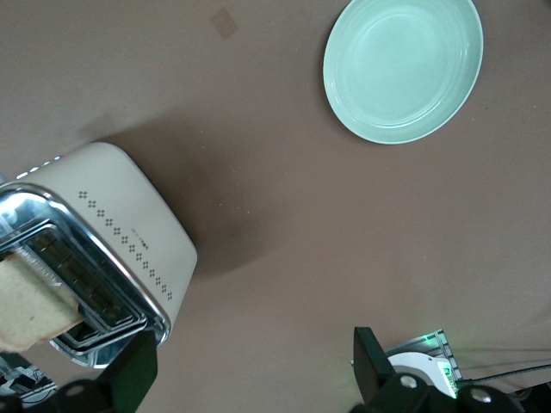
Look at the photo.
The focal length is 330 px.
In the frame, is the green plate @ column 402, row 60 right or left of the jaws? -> right
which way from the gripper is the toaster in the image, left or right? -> left
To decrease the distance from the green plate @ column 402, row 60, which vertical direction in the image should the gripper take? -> up
